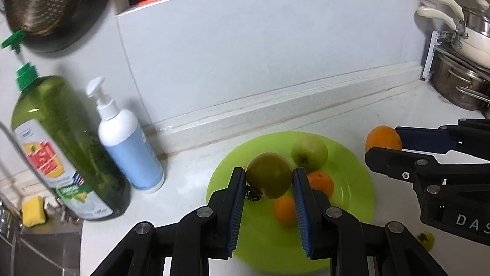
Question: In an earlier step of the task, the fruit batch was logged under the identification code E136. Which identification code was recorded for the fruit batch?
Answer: The code was E136.

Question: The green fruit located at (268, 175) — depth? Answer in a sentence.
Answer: The photo places the green fruit located at (268, 175) at a depth of 0.111 metres.

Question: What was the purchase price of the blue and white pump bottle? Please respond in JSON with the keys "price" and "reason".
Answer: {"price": null, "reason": "The purchase price cannot be determined from the photo."}

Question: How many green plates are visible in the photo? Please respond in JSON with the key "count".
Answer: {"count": 1}

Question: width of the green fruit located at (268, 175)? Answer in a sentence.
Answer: Width-wise, the green fruit located at (268, 175) comes in at 0.027 metres.

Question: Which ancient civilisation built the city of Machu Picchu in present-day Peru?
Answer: Machu Picchu was built by the Inca civilisation.

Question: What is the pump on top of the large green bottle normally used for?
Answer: It is normally used to dispense the liquid inside the bottle when pressed.

